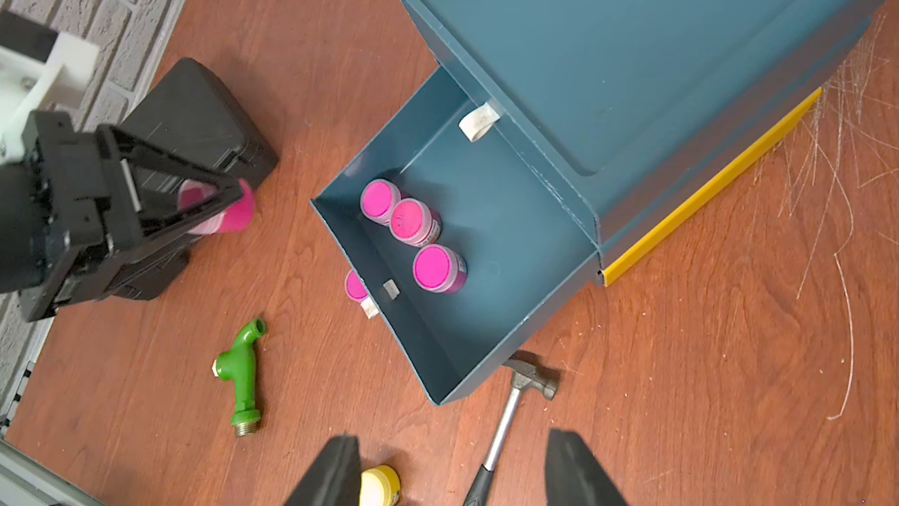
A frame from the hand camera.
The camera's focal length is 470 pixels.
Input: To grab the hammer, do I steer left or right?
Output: Right.
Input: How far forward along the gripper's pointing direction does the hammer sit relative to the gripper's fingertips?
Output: 0.223m.
